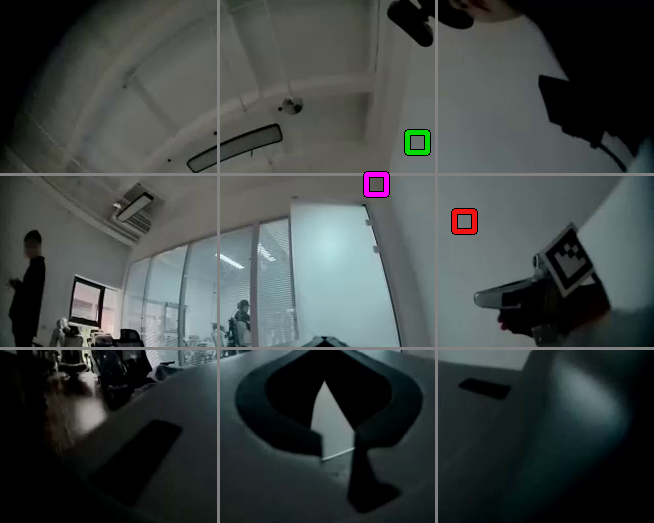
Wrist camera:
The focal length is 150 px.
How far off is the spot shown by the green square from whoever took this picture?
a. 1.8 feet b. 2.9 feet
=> b. 2.9 feet
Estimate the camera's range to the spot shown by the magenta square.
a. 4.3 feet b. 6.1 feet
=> b. 6.1 feet
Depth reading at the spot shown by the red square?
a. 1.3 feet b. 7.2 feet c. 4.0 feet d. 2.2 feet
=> d. 2.2 feet
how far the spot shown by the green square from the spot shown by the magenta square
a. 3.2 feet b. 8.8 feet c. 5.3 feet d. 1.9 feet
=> a. 3.2 feet
